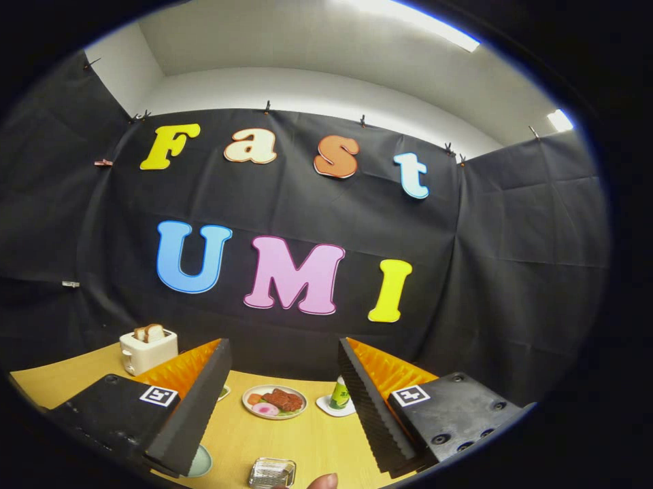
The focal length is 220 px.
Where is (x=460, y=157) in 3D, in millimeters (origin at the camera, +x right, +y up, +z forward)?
(815, 584, 1039)

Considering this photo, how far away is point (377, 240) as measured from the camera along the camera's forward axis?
2.905 ft

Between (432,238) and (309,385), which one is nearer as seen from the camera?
(309,385)

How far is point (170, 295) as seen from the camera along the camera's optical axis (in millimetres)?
741

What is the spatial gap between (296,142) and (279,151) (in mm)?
88

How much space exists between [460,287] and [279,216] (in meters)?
0.87

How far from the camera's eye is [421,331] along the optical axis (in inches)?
35.36

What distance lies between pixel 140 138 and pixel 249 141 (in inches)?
27.77

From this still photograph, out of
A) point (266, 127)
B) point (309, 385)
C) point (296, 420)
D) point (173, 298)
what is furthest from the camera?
point (266, 127)

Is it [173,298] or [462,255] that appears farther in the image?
[462,255]

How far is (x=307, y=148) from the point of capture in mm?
879

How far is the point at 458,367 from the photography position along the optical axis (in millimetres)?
700

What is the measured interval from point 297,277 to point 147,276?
0.67 metres

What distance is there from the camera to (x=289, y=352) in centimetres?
78.1

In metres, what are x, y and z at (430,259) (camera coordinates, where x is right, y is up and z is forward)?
(0.472, -0.072, 0.924)

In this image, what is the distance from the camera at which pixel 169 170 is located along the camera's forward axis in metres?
0.80

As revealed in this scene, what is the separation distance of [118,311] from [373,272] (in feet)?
4.04

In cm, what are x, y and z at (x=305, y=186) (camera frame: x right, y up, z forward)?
(-8.0, 26.8, 86.3)

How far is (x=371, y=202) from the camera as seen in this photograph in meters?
0.90

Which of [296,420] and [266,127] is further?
[266,127]

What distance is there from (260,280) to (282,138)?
27.59 inches

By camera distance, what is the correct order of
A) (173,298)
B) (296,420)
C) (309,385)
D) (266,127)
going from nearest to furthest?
(296,420)
(309,385)
(173,298)
(266,127)

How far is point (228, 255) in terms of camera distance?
2.604ft
